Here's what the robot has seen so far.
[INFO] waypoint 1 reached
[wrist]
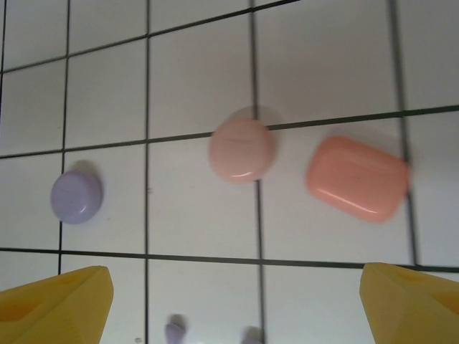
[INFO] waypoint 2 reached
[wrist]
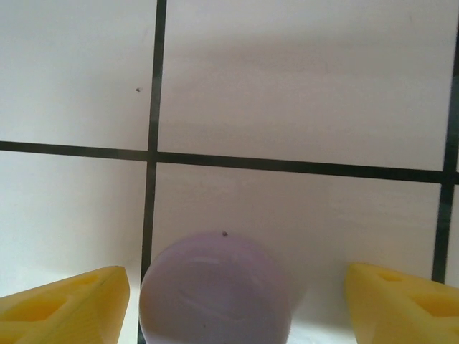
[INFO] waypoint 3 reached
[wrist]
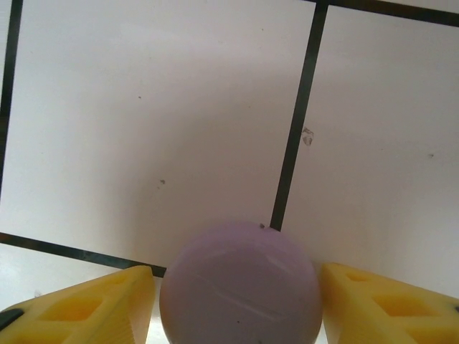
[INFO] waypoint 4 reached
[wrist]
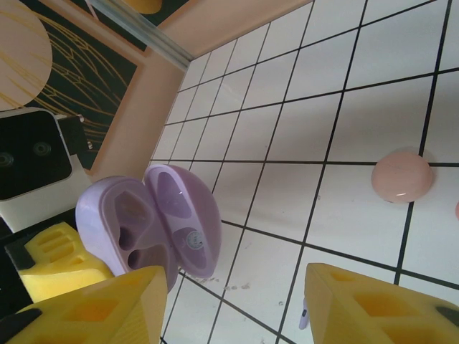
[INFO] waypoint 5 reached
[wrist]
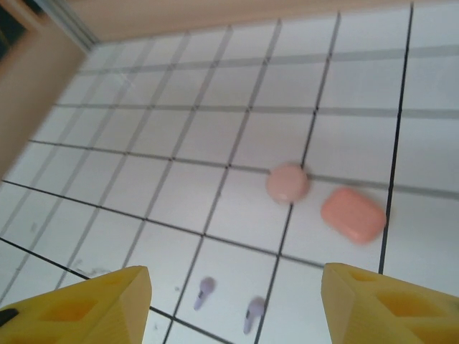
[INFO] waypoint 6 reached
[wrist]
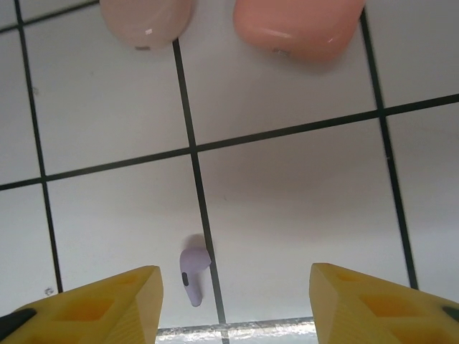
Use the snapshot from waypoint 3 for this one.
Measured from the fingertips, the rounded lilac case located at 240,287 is 0.014 m away.
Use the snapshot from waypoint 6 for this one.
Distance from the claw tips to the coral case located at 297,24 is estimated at 0.113 m.
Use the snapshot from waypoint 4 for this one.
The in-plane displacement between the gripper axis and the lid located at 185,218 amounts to 0.019 m left and 0.010 m up.
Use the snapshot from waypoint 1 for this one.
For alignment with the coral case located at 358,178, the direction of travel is right.
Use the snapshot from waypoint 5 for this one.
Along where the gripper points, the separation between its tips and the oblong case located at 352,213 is 0.170 m.
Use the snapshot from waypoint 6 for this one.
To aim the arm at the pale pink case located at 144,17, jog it 0.046 m left and 0.080 m up.
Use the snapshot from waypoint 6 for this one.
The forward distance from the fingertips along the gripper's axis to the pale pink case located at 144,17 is 0.097 m.
